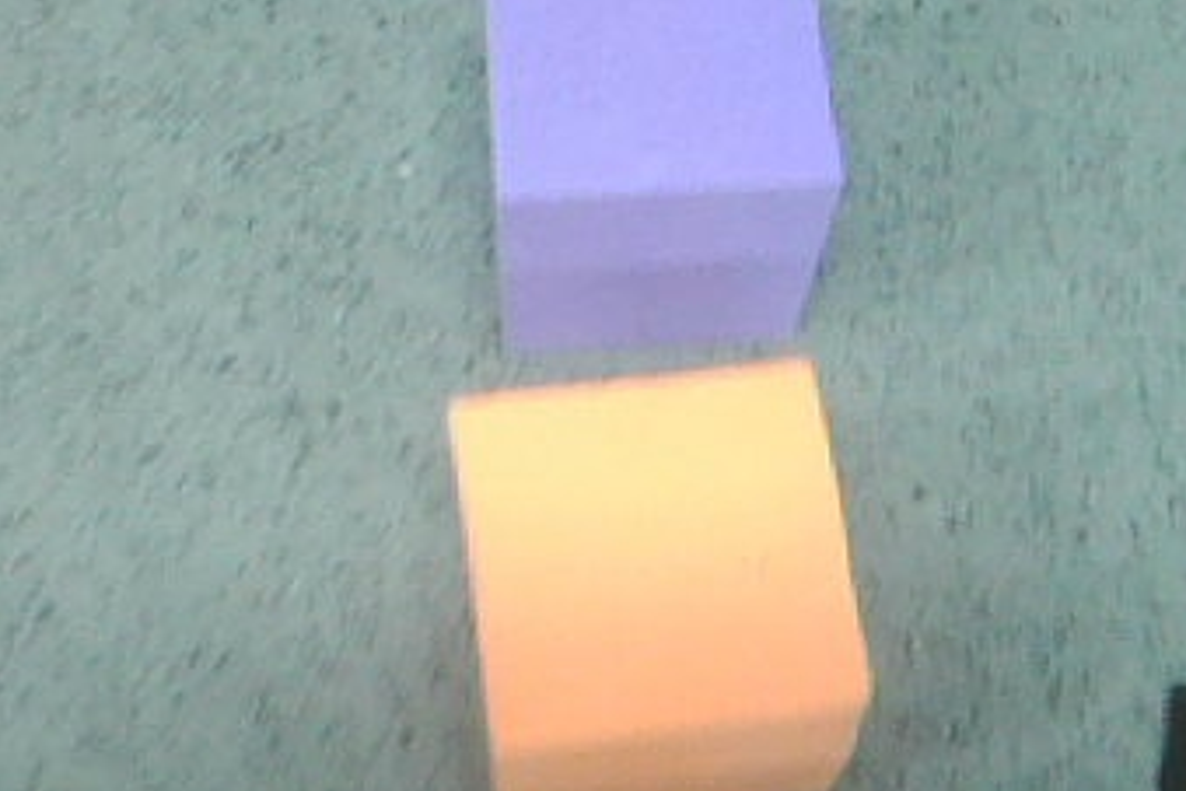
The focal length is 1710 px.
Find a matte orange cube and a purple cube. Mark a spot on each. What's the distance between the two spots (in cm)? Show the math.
Matte orange cube: pixel (659, 537), depth ~ 26.6 cm
Purple cube: pixel (666, 148), depth ~ 29.9 cm
Gap across the image ~ 6.6 cm
Depth gap = 29.9 - 26.6 = 3.3 cm
Straight-line distance = sqrt(gap across the image**2 + depth gap**2) = sqrt(6.6**2 + 3.3**2) = 7.4 cm
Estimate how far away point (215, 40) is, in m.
0.383
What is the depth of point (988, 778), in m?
0.311
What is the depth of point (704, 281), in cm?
32.6
